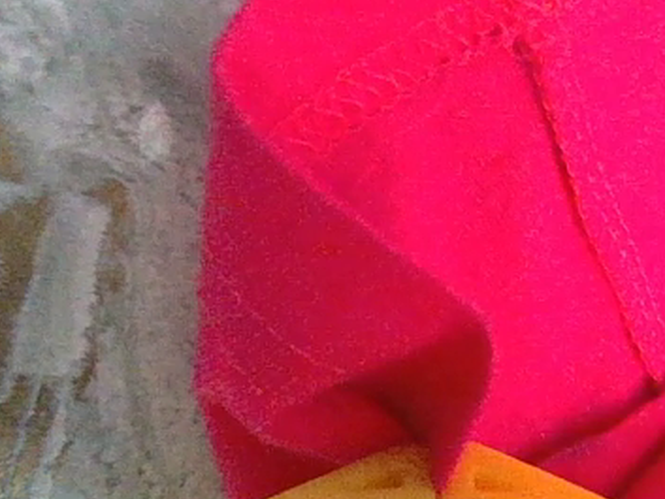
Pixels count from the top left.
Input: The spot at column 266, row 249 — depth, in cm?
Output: 7.8 centimeters
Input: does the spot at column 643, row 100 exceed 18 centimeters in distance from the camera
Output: no
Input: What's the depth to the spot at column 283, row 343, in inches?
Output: 3.1 inches
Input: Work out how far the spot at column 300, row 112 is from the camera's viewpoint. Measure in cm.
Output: 7.9 centimeters
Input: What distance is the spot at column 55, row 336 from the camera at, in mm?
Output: 80 millimeters
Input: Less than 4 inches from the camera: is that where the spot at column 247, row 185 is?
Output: yes
